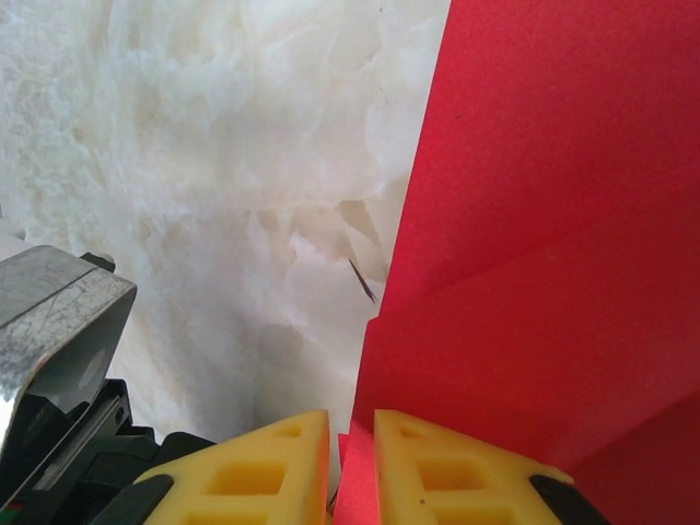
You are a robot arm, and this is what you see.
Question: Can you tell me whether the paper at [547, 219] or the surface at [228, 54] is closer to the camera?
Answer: the paper at [547, 219]

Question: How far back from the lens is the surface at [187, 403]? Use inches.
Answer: ~8 in

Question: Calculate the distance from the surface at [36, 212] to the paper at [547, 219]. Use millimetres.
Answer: ~381 mm

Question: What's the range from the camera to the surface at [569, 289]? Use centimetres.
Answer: ~7 cm

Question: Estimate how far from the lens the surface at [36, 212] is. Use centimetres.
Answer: ~33 cm

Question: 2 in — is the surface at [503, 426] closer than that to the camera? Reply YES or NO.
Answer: NO

